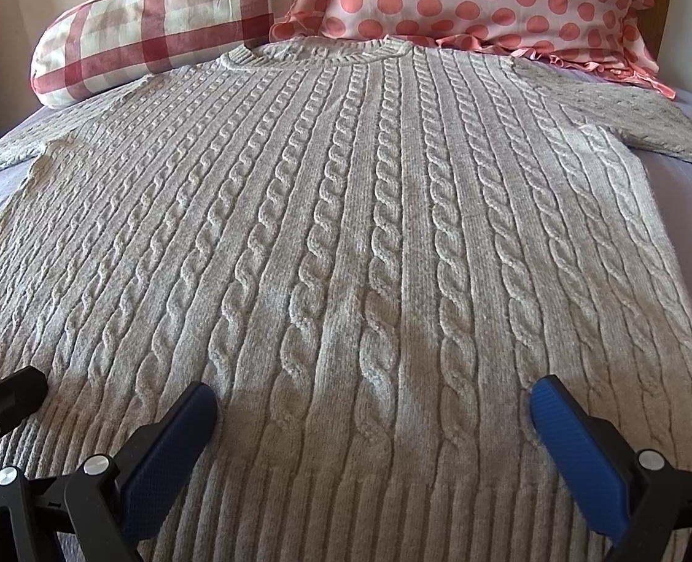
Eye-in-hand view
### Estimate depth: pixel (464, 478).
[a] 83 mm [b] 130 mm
a

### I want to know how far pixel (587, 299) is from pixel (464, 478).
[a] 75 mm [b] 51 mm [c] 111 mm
a

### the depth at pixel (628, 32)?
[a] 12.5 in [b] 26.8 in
a

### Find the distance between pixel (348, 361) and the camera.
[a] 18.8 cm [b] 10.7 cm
b

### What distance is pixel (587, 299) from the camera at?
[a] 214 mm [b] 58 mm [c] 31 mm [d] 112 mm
d

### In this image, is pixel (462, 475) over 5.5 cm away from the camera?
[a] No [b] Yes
b

